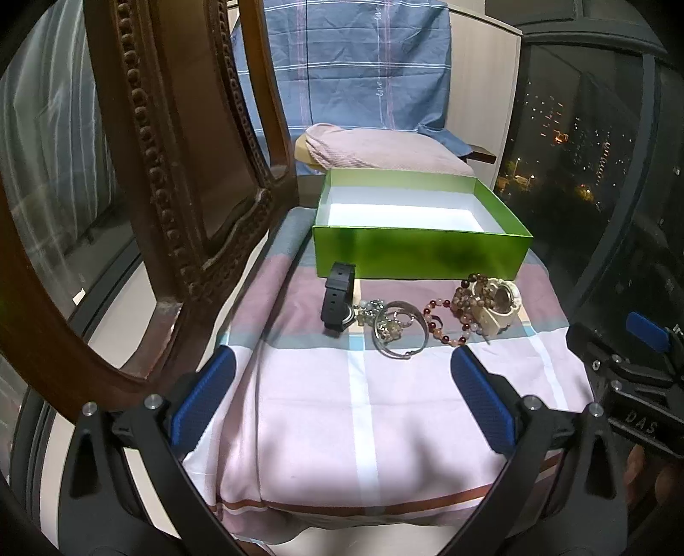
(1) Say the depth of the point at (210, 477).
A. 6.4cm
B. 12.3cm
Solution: B
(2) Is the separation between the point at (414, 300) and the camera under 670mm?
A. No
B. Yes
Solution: B
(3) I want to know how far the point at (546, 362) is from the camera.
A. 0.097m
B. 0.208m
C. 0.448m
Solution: B
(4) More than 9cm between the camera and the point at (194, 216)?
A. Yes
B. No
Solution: A
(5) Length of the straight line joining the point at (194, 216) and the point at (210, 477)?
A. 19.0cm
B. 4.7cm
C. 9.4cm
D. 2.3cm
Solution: A
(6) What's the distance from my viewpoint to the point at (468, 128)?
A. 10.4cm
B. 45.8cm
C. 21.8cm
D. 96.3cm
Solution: D
